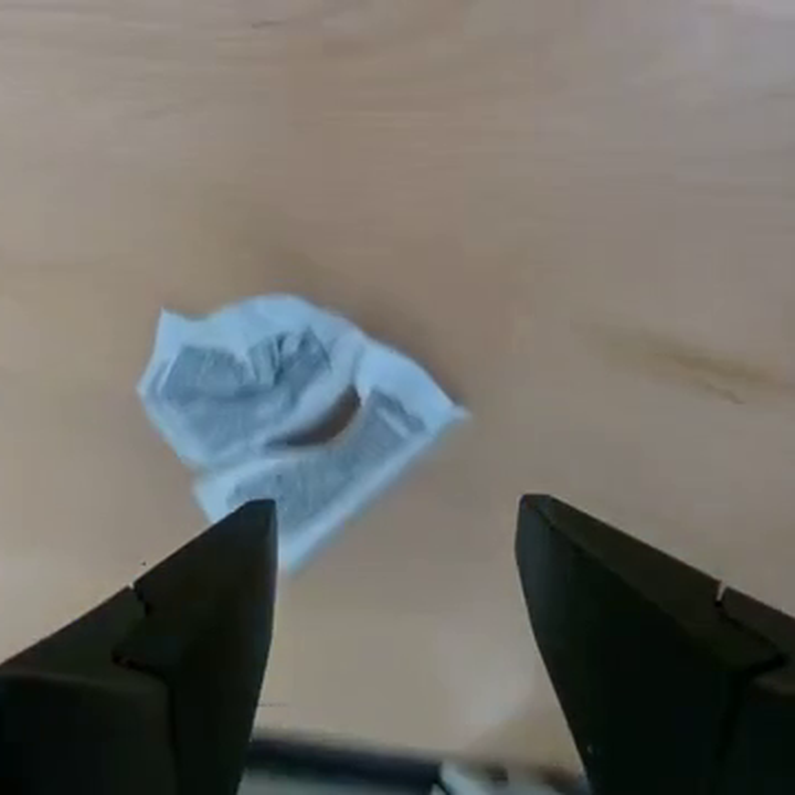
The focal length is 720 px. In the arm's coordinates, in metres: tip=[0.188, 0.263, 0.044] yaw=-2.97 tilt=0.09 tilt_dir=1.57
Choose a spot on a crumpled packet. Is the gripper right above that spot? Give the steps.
Crumpled packet: pixel (285, 416)
Going straight down, the gripper lands at: (381, 394)
Gap right in the image ≈ -0.020 m
Gap up in the image ≈ -0.006 m
Image right, in the arm's axes = (cos(yaw), sin(yaw)) = (cos(-2.97), sin(-2.97)) = (-0.985, -0.171)
Image up, in the arm's axes = (-sin(yaw), cos(yaw)) = (0.171, -0.985)
Move = gap right × image right + gap up × image up = -0.020 × (-0.985, -0.171) + (-0.006) × (0.171, -0.985) = (0.019, 0.009) m
Target = tip + move = (0.188, 0.263) + (0.019, 0.009) = (0.207, 0.272) m
Distance to move = √(0.019² + 0.009²) = 0.021 m
Lined up (within 0.02 m)? 0.021 ≥ 0.02, so no
